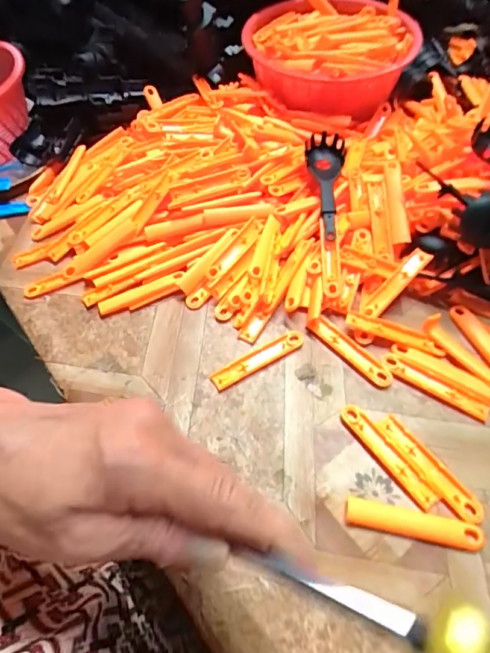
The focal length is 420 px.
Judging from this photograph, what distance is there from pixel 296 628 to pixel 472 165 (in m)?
0.366

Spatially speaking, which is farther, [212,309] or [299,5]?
[299,5]

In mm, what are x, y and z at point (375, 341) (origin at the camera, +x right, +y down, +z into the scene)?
(99, 12, 322)

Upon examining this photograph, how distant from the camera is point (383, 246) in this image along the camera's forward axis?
1.146 ft

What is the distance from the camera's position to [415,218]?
1.160ft

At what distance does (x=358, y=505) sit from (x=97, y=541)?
0.158 m

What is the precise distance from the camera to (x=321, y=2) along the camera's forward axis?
50.9 centimetres

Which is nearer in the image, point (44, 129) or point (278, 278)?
point (278, 278)

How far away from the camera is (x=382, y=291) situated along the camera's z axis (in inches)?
13.26

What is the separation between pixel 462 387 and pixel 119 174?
35.3 cm

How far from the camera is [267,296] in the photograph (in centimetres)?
33.6

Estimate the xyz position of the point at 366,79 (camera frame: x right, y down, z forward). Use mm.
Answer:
(119, -243, 416)

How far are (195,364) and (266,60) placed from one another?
1.129 ft

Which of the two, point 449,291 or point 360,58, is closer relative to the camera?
point 449,291

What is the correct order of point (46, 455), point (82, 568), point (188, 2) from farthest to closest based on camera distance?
1. point (188, 2)
2. point (82, 568)
3. point (46, 455)

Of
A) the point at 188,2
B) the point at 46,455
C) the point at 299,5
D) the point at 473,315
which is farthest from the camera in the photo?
the point at 299,5

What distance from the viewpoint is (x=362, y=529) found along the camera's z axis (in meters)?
0.249

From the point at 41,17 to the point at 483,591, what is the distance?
67.4 cm

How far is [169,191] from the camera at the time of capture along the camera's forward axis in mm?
387

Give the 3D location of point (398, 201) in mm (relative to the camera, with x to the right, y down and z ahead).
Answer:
(126, -103, 350)

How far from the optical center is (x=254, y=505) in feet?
0.574

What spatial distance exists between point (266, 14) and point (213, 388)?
1.495 feet

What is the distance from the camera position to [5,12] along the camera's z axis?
1.670ft
